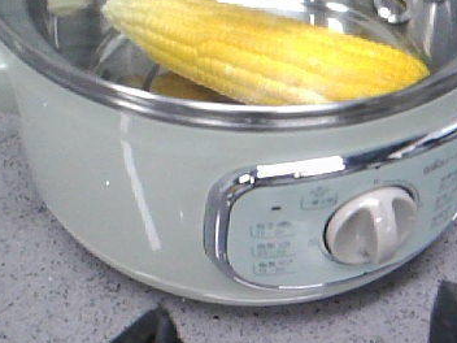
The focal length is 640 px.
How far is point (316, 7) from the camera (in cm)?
39.3
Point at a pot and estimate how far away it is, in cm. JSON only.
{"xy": [230, 203], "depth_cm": 23.2}
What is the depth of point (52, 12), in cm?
29.2
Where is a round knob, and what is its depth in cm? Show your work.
Location: (374, 222)
Endpoints: (338, 260), (407, 191)
Size in the image = √((407 - 338)² + (260 - 191)²) = 98 px
Physical size ≈ 3.9 cm
Depth = focal length × physical size / size in the image = 640 × 3.9 / 98 = 25.5 cm
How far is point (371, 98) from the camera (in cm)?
21.7
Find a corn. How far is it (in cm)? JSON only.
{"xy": [256, 56], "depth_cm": 30.4}
